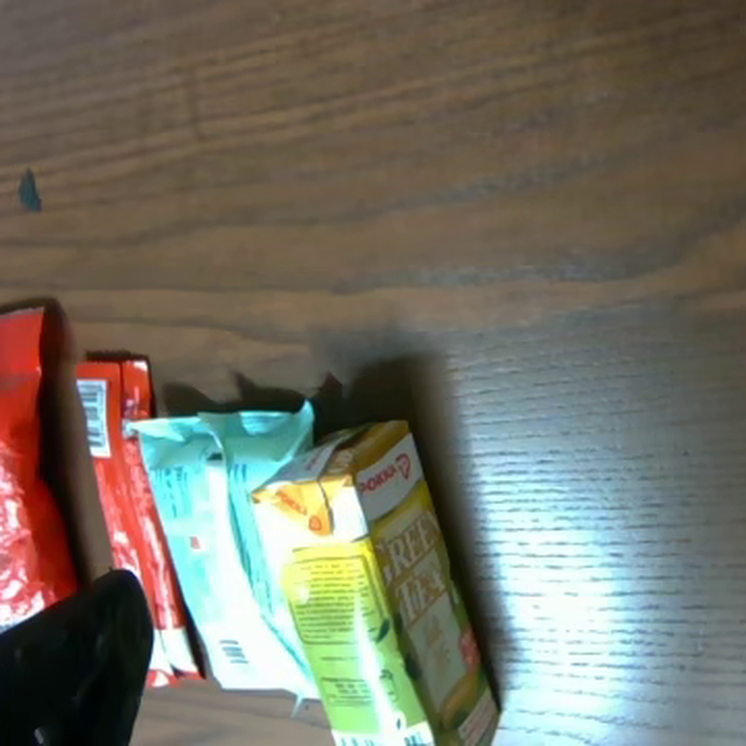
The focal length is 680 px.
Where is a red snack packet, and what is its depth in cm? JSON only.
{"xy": [112, 384], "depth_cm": 28.1}
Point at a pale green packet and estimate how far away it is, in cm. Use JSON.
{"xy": [214, 454], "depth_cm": 25.3}
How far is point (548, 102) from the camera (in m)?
0.216
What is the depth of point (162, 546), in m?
0.291
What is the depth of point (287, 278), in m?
0.255
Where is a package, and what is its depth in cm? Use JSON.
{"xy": [357, 550], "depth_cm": 21.0}
